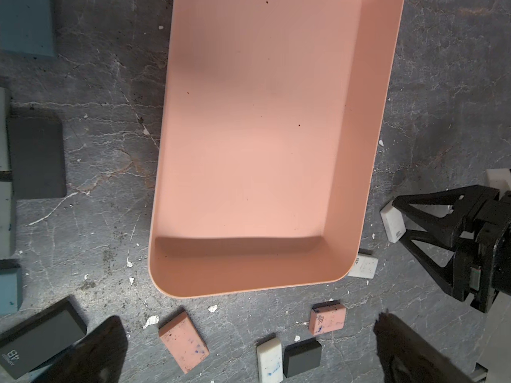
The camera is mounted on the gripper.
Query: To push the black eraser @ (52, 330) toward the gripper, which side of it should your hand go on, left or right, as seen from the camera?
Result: left
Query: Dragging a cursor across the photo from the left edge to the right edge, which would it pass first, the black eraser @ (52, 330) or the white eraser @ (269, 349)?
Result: the black eraser
